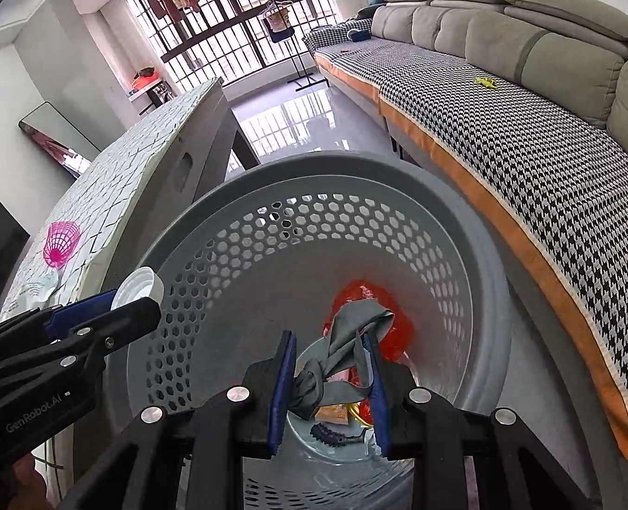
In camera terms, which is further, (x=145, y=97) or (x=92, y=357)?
(x=145, y=97)

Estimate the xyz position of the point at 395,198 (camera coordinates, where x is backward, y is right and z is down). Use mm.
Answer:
(-190, 56, -40)

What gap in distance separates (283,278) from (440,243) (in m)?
0.181

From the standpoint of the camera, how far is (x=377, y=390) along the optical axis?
8.2 centimetres

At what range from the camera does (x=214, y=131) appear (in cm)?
59.6

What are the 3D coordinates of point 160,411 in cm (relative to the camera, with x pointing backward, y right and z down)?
(-6.3, -4.4, 4.3)

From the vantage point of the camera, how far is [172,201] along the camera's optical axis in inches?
13.66

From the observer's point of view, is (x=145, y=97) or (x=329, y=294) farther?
(x=145, y=97)

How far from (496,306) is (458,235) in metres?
0.048

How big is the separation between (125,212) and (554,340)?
2.566 feet

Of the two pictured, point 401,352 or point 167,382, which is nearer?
point 167,382

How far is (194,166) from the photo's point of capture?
0.444 m

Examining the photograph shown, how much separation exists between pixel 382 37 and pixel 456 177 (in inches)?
76.70

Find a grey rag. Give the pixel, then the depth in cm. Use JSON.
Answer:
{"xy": [349, 331], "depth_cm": 11.9}

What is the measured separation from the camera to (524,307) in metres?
0.659

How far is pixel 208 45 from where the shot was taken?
2.755 meters

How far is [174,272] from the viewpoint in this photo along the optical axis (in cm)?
23.2

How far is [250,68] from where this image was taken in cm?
312.2
